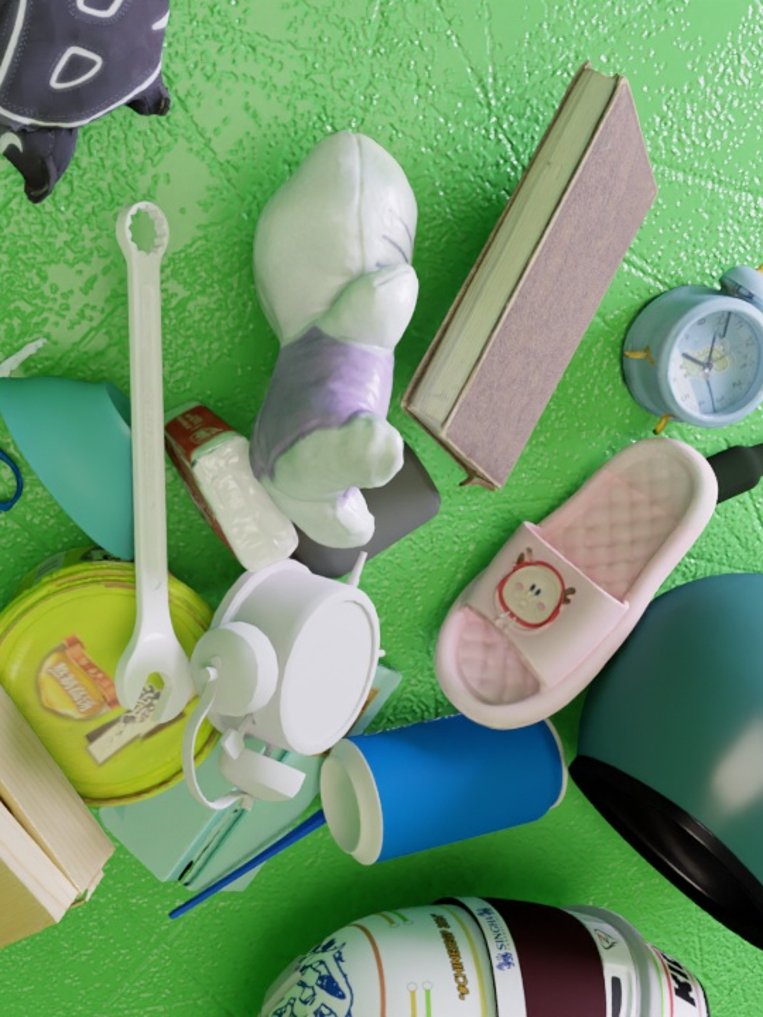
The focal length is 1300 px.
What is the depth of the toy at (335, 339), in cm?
68.4
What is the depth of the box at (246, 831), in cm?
83.5
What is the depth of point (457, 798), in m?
0.793
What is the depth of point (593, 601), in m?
0.785
